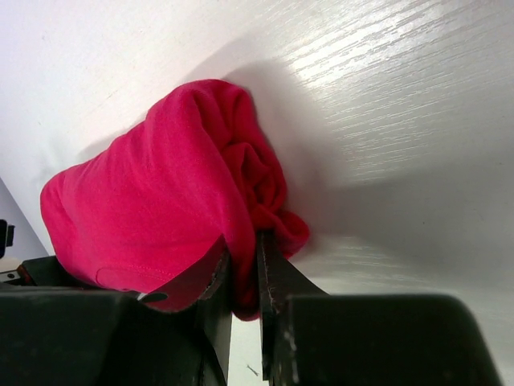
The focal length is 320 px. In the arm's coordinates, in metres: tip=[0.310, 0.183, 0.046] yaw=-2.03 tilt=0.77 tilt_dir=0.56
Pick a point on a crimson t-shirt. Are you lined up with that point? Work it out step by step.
Crimson t-shirt: at (153, 209)
Going straight down, the gripper lands at: (266, 219)
Gap right in the image ≈ -0.042 m
Gap up in the image ≈ 0.008 m
Image right, in the arm's axes = (cos(yaw), sin(yaw)) = (cos(-2.03), sin(-2.03)) = (-0.443, -0.896)
Image up, in the arm's axes = (-sin(yaw), cos(yaw)) = (0.896, -0.443)
Move = gap right × image right + gap up × image up = -0.042 × (-0.443, -0.896) + 0.008 × (0.896, -0.443) = (0.026, 0.034) m
Target = tip + move = (0.310, 0.183) + (0.026, 0.034) = (0.336, 0.217) m
Distance to move = √(0.026² + 0.034²) = 0.043 m
Lined up (within 0.02 m)? 0.043 ≥ 0.02, so no
